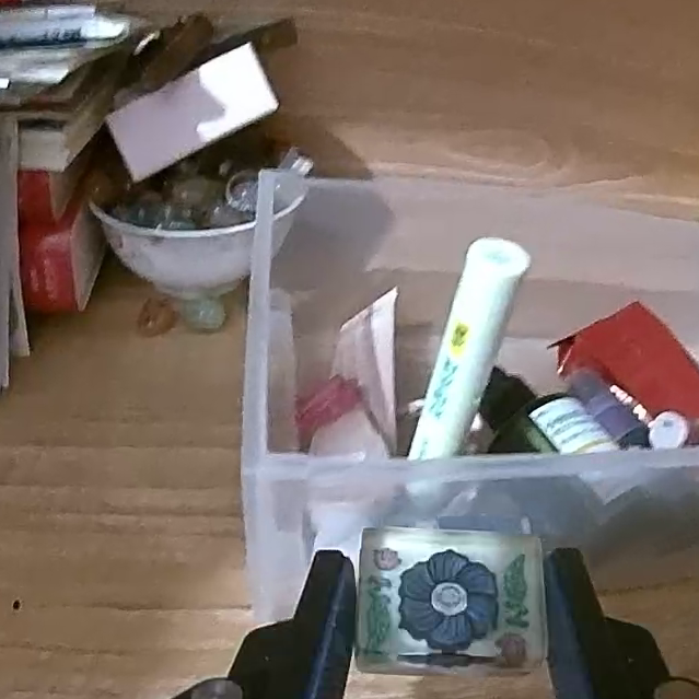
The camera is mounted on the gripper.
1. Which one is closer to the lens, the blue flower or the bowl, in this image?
the blue flower
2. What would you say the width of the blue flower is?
1.8 centimeters
